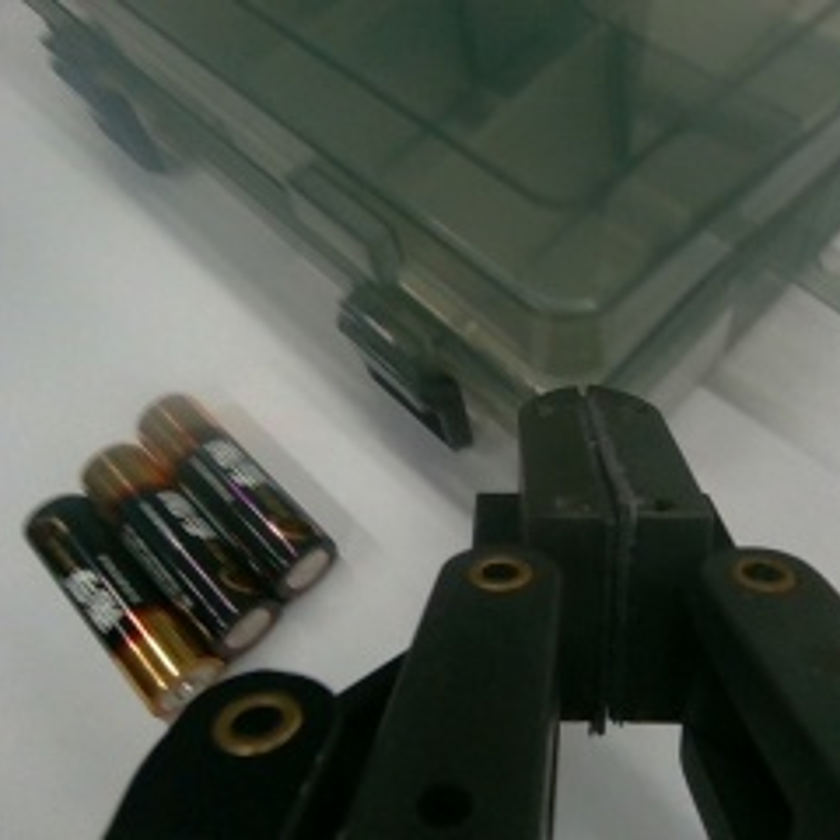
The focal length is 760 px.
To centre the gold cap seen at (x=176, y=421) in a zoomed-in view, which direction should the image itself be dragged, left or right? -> right
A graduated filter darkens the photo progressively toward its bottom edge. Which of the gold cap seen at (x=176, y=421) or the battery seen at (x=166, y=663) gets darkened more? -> the battery
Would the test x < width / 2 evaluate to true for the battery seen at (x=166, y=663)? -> yes
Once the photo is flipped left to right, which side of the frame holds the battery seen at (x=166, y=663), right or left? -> right
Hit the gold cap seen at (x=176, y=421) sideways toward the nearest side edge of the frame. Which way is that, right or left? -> left
